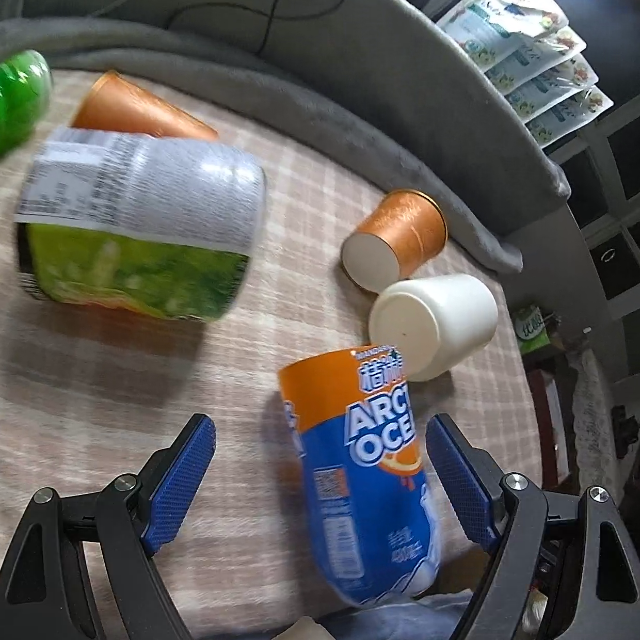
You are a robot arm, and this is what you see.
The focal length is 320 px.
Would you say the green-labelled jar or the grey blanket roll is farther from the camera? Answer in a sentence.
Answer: Between the green-labelled jar and the grey blanket roll, the one lying at greater depth is the grey blanket roll.
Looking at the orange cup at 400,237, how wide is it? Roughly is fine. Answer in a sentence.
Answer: From the image, the width of the orange cup at 400,237 is estimated at 0.06 m.
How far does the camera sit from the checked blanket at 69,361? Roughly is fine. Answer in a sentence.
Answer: The distance from the camera to the checked blanket comes out to 0.11 m.
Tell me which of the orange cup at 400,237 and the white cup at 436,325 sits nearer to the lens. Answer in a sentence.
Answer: Checking the orange cup at 400,237 against the white cup at 436,325, the one with less depth is the white cup.
